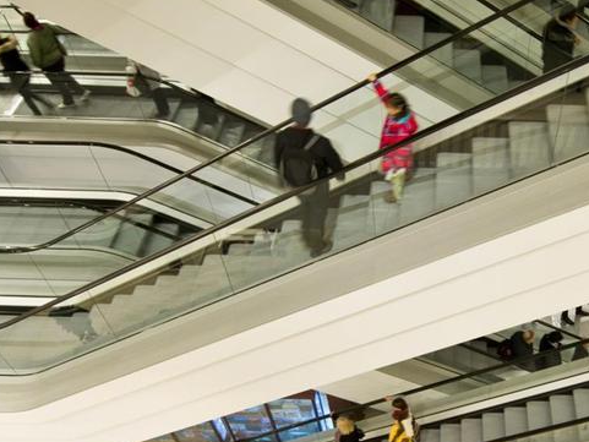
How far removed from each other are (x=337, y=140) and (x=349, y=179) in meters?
0.59

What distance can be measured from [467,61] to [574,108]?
1509 millimetres

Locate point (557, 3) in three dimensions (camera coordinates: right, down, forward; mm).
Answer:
(2222, -1844, 5919)

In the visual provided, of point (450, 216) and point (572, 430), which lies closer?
point (450, 216)

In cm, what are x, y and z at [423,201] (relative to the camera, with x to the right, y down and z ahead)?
(98, -15, 535)

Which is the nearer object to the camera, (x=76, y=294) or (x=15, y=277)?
(x=76, y=294)

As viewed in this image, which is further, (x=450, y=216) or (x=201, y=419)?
(x=201, y=419)

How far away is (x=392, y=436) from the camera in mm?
7624

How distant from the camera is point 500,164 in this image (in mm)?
5049

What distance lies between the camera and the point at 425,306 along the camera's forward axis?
5.51 meters

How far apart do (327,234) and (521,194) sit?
5.25 ft

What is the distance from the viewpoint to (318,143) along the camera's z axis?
592cm

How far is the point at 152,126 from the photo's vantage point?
9449 millimetres

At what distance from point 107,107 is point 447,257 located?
5.82m

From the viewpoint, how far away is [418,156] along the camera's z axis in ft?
17.5

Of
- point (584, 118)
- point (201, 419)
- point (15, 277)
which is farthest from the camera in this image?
point (15, 277)

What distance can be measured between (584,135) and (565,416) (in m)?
3.84

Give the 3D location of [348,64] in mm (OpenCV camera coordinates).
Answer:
(518, -1370, 6549)

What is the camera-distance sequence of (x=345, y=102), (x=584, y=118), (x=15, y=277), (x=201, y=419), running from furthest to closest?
(x=15, y=277) → (x=201, y=419) → (x=345, y=102) → (x=584, y=118)

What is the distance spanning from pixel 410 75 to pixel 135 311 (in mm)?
3194

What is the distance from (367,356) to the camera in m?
6.10

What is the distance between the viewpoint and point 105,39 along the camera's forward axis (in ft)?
24.0

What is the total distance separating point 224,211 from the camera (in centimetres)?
741
